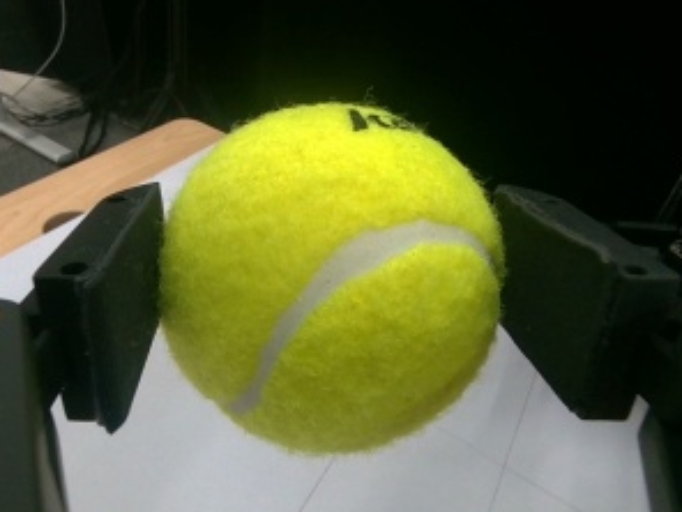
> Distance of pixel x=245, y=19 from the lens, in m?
About 1.37 meters
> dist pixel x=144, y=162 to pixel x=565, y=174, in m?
About 0.86 meters
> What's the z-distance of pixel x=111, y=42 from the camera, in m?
About 1.58 meters
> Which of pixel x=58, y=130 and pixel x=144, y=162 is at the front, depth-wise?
Pixel x=144, y=162
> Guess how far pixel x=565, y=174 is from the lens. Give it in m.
About 1.07 meters
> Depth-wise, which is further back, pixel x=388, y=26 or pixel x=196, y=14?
Pixel x=196, y=14
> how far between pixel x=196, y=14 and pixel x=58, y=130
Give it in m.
About 0.76 meters
